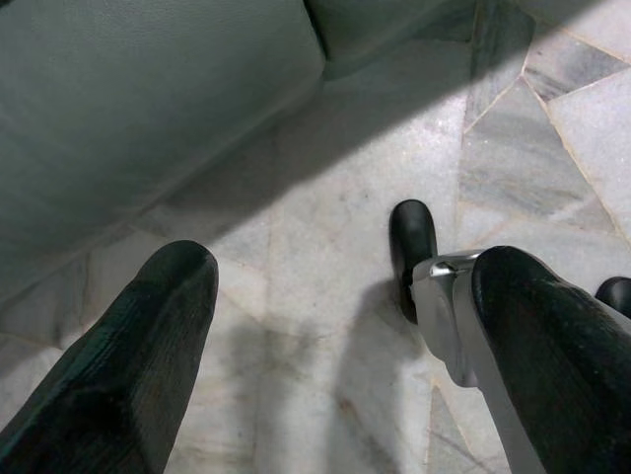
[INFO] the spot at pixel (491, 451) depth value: 25.3 inches.
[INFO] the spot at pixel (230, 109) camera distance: 12.6 inches.
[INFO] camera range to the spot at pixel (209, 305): 3.9 inches.
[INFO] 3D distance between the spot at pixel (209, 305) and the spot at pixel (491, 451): 27.8 inches.
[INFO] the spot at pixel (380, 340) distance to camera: 25.8 inches.
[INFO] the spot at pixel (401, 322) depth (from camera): 25.6 inches.
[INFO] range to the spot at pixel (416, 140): 24.8 inches.
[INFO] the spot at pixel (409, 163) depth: 24.9 inches.
